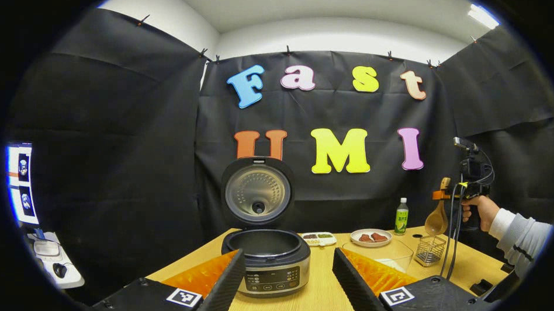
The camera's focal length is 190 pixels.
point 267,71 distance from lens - 1159 millimeters
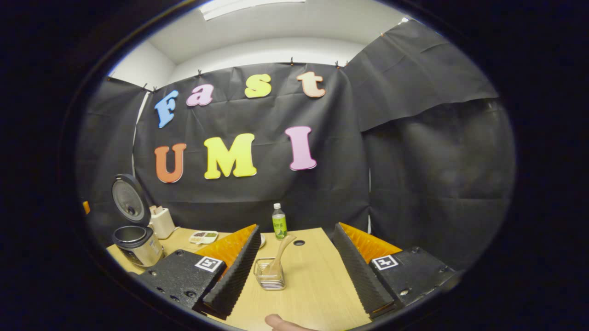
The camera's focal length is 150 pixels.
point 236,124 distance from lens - 859 millimeters
